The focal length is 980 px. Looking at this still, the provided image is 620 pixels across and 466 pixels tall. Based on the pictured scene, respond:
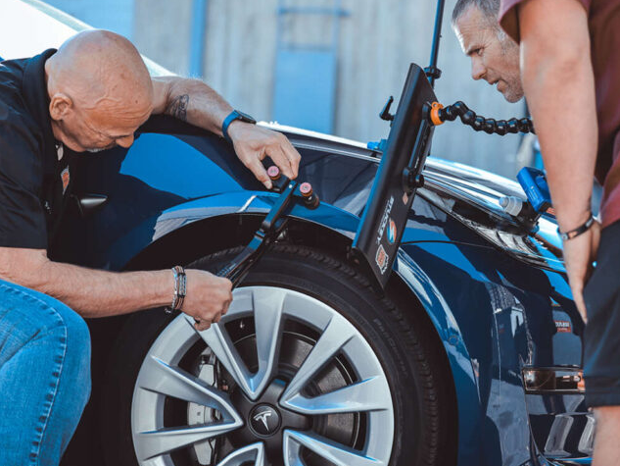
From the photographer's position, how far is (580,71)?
1541 mm

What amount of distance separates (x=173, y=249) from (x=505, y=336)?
0.83m

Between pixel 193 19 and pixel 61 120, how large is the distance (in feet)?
26.1

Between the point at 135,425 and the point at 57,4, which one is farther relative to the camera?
the point at 57,4

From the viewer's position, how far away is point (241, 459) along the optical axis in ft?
7.56

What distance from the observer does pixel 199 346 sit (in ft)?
7.84

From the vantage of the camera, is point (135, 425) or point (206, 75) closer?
point (135, 425)

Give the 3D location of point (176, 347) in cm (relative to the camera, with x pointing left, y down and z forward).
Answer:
(31, 27, 234)

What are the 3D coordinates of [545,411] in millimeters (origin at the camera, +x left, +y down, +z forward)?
(-536, 406, 2227)

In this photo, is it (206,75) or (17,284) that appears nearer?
(17,284)

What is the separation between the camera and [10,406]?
1.91 meters

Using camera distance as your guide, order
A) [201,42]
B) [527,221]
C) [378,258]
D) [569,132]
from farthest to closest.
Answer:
[201,42] > [527,221] > [378,258] > [569,132]

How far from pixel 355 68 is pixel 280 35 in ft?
2.68

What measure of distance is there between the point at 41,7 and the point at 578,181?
2.17 metres

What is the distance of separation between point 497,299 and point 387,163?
45 cm

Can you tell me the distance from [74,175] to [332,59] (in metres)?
7.61

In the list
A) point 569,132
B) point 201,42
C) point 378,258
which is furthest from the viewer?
point 201,42

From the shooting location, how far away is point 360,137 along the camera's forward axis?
992cm

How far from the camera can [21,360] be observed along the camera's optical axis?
1.93 metres

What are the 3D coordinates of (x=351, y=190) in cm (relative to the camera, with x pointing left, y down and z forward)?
(-10, -10, 234)

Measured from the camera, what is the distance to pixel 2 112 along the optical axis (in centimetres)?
208

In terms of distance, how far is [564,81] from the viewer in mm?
1544

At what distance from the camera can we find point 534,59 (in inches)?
61.7
